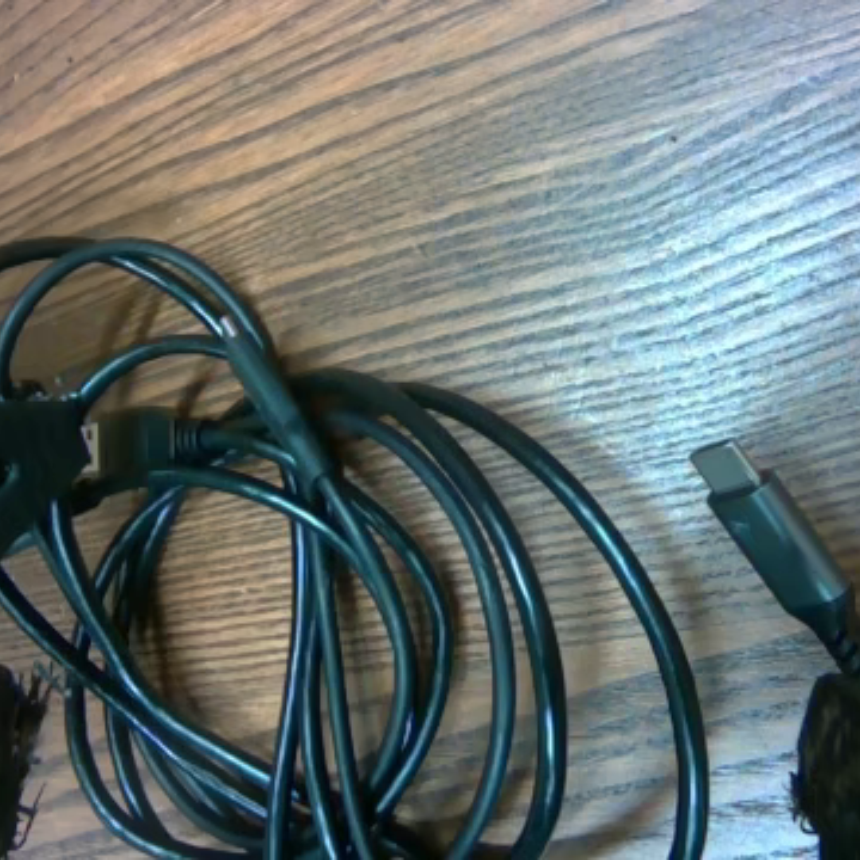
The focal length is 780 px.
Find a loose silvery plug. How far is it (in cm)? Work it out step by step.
Location: (768, 531)
Opposite edges: (772, 589), (827, 551)
Apparent size = sqrt((827 - 772)^2 + (589 - 551)^2) = 67 px
Physical size: about 1.0 cm
Distance from the camera = focal length * physical size / apparent size = 780 * 1.0 / 67 = 11.6 cm
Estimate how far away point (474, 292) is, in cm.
16.1
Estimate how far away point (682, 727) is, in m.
0.136
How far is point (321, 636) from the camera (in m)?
0.163
